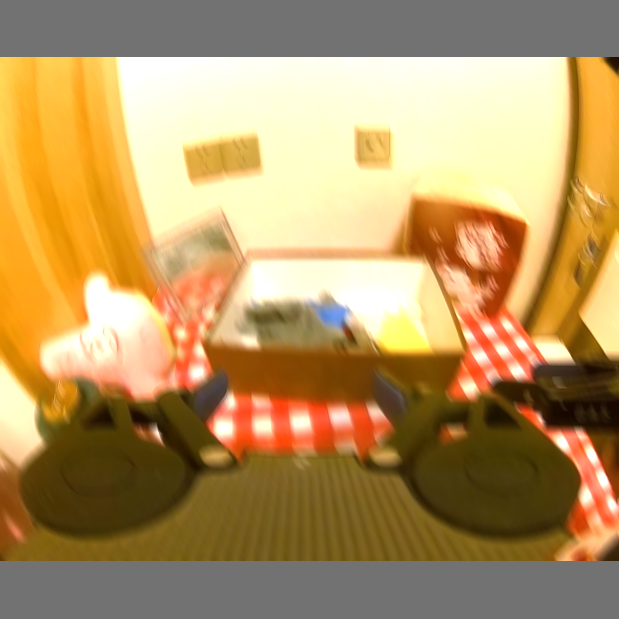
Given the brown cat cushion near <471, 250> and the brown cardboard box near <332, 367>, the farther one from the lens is the brown cat cushion.
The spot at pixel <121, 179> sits 50.7 cm from the camera.
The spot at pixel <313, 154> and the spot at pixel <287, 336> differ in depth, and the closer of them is the spot at pixel <287, 336>.
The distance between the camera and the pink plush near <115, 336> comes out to 36.1 cm.
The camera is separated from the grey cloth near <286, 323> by 46.1 cm.
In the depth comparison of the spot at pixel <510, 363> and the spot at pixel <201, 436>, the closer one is the spot at pixel <201, 436>.
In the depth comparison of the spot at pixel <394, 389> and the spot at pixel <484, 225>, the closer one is the spot at pixel <394, 389>.
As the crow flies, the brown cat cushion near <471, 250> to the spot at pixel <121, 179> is 73.2 cm.
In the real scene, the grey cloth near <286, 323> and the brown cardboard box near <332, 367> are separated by 13.4 cm, point to point.
